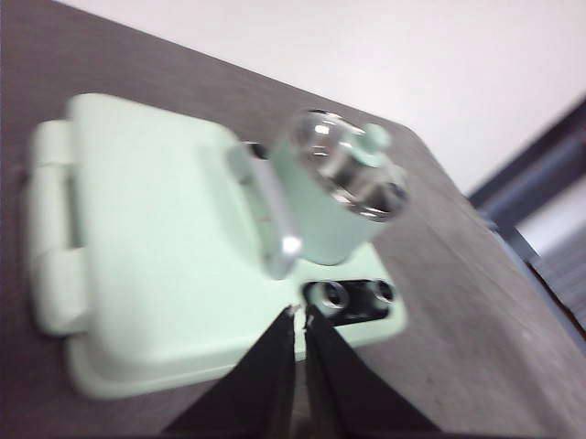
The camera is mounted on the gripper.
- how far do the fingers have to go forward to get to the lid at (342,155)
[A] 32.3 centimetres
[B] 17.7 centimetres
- A
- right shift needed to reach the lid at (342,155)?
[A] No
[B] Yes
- B
